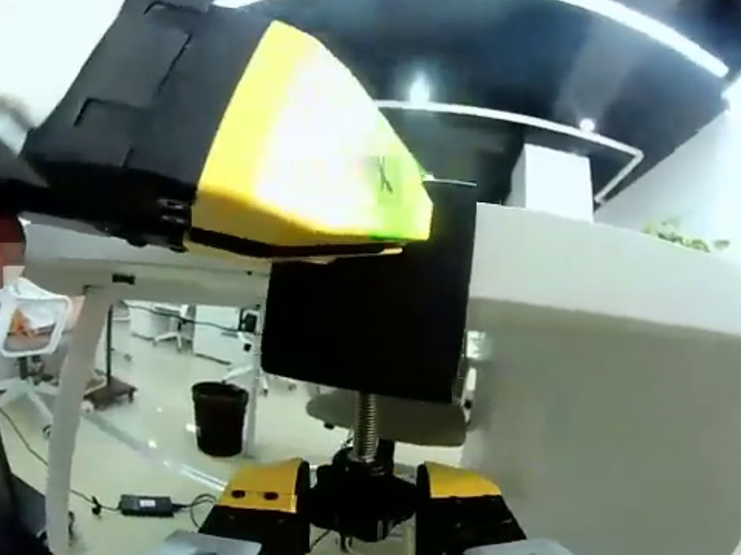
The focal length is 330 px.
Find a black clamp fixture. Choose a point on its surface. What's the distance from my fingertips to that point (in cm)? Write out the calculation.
Where the fingertips would meet: pixel (395, 436), depth ≈ 12.8 cm
Black clamp fixture: pixel (368, 311), depth ≈ 7.2 cm
Ahead = object depth − fingertip depth = 7.2 − 12.8 = -5.6 cm
Right of the fingertips ≈ -1.1 cm
Down from the fingertips ≈ -5.4 cm
Total distance = √(ahead² + right² + down²) = √((-5.6)² + (-1.1)² + (-5.4)²) = 7.9 cm
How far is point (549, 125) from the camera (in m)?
2.64
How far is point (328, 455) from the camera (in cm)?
147.8
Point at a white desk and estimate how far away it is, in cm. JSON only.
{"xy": [600, 283], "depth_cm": 6.6}
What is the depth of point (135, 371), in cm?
207.0
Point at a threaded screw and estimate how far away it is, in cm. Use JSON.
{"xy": [365, 424], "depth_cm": 9.3}
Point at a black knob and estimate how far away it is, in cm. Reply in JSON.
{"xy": [359, 503], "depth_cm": 8.5}
